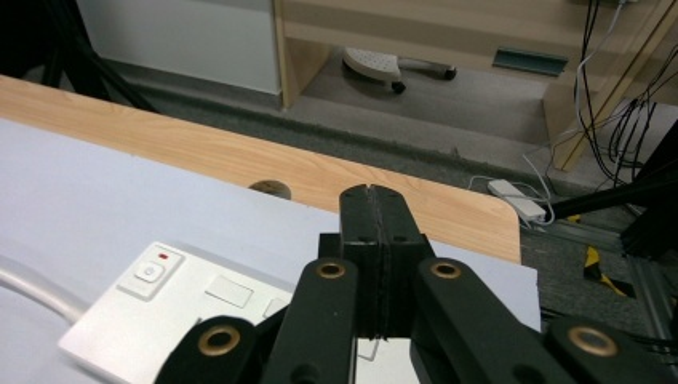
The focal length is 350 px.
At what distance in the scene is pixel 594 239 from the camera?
3.627 ft

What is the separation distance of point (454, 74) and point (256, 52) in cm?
108.5

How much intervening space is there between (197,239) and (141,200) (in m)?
0.077

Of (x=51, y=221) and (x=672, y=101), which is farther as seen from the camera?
(x=672, y=101)

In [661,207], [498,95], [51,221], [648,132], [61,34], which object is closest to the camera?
[51,221]

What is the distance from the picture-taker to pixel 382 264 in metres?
0.080

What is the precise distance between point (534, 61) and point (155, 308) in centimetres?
127.1

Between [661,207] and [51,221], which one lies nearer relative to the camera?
[51,221]

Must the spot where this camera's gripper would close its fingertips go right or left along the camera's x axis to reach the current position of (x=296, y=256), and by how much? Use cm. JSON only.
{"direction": "left", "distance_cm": 4.3}

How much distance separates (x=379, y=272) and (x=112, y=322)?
21.2cm

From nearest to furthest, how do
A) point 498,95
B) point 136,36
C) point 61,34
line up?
1. point 61,34
2. point 136,36
3. point 498,95

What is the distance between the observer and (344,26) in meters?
1.257

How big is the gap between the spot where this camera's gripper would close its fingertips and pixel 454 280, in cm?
4.8

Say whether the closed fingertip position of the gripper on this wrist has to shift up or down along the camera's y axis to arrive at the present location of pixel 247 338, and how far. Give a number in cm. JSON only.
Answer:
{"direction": "down", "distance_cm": 1.7}

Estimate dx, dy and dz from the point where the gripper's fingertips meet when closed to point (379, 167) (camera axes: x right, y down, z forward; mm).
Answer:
(152, -101, 1238)

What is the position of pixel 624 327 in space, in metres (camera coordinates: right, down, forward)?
(0.757, 0.359, 0.913)

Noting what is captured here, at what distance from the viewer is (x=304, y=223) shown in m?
0.309

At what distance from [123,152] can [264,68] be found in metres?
1.200

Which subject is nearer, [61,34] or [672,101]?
[672,101]

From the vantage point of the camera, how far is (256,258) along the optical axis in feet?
0.921

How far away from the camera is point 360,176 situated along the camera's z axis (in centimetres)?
38.5

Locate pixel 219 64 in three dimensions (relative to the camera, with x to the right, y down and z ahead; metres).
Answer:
(-0.521, -0.558, 1.522)

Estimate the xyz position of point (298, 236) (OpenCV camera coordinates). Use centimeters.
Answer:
(-3.4, 3.8, 29.8)

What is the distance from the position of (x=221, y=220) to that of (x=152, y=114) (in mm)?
243

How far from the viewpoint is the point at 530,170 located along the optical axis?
1.355 meters

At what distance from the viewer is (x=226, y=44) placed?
143.9 cm

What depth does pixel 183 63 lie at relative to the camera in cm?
157.8
